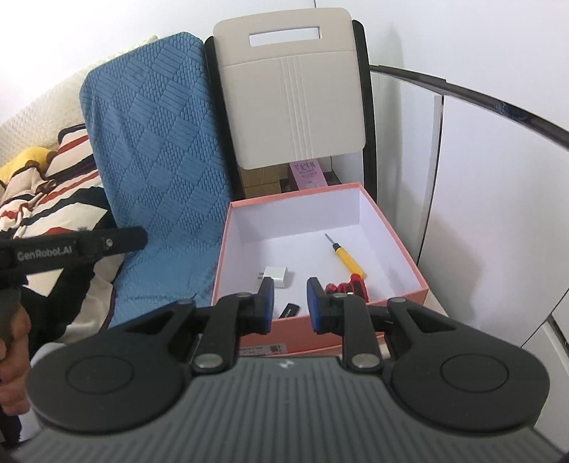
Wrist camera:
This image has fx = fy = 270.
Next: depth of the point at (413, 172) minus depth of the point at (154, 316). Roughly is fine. It's 49 centimeters farther away.
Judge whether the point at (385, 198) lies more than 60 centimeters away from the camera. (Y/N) Y.
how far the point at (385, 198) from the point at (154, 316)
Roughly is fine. Around 80 centimeters.
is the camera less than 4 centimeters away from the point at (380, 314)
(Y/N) N.
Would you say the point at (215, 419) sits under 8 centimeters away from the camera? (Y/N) Y.
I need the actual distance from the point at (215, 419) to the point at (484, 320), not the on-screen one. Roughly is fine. Just about 54 centimeters.
